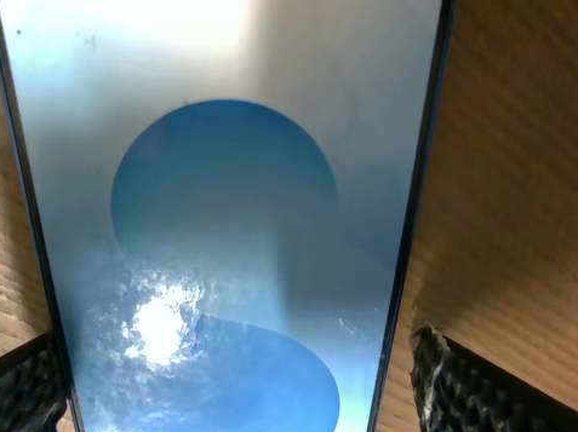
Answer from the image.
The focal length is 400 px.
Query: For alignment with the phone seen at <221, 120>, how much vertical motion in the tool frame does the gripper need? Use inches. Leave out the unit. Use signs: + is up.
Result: +2.2
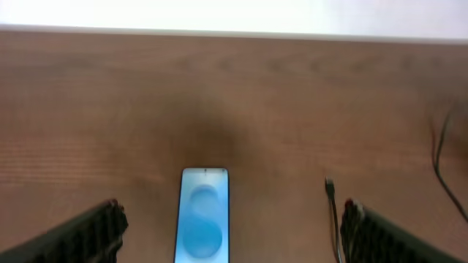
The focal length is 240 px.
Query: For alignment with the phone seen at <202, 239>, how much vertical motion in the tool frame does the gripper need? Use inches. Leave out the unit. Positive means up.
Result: -8.1
